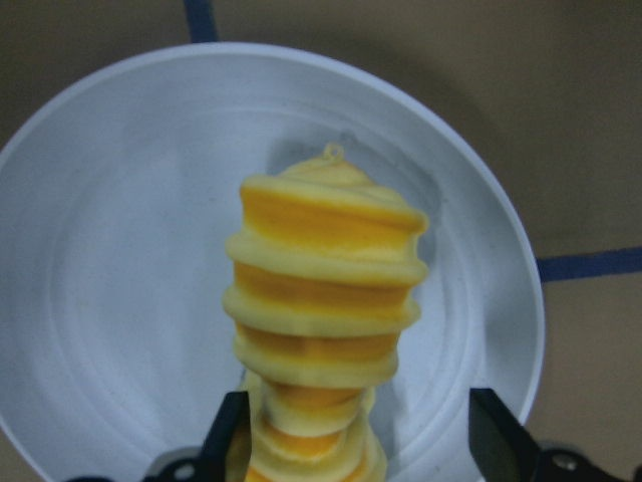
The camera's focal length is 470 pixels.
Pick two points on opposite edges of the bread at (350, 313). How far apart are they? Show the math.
True size ~ 5.9 cm
Opposite edges: (228, 313), (419, 313)
Size in pixels = 419 - 228 = 191 px
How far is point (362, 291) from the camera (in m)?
0.130
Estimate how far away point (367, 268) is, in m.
0.129
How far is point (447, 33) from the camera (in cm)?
15.3
